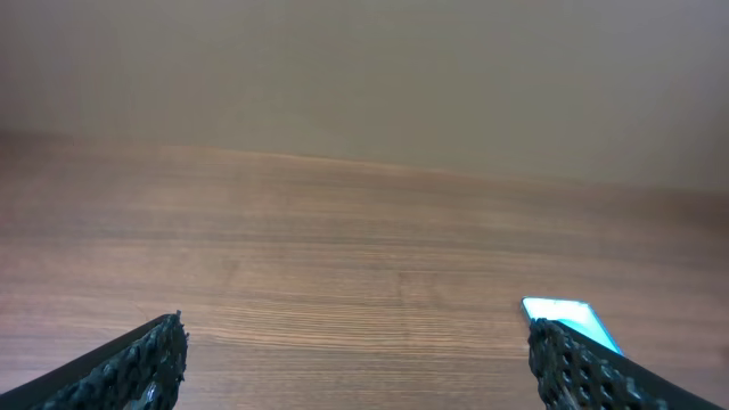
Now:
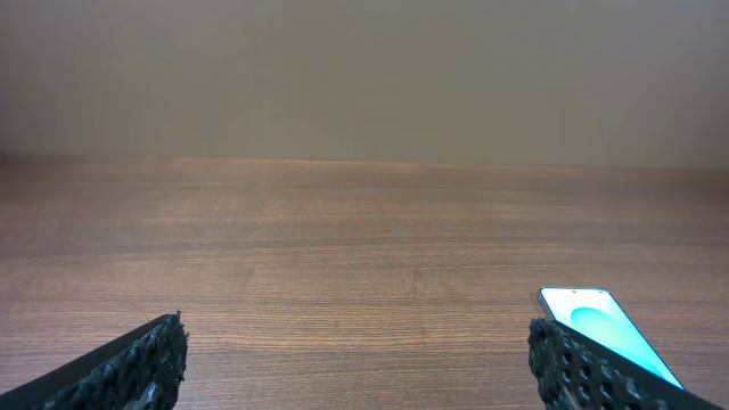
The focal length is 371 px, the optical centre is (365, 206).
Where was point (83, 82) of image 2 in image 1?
[74, 61]
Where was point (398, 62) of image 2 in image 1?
[396, 65]
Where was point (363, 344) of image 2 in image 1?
[346, 344]
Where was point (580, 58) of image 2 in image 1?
[573, 75]
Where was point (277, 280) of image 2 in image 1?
[262, 275]
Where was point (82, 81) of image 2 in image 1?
[72, 59]
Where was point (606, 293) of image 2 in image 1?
[586, 306]
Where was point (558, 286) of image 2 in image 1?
[540, 296]
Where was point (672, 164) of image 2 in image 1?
[654, 184]
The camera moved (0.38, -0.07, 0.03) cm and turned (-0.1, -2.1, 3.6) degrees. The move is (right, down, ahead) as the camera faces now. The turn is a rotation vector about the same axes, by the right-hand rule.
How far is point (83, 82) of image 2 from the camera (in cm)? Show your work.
Match in image 1: (74, 61)
Lens distortion: small
With the camera's turn undone = (74, 61) rotated by (0.1, 2.1, -3.6) degrees = (87, 82)
Shift in x = 87 - 83 = 4 px, too small to triangulate
Depth by eye ≈ 54.5 cm
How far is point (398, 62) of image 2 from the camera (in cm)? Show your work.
Match in image 1: (396, 65)
Lens distortion: small
With the camera's turn undone = (396, 65) rotated by (0.1, 2.1, -3.6) degrees = (401, 62)
Shift in x = 401 - 398 = 3 px, too small to triangulate
Depth by eye ≈ 55.6 cm
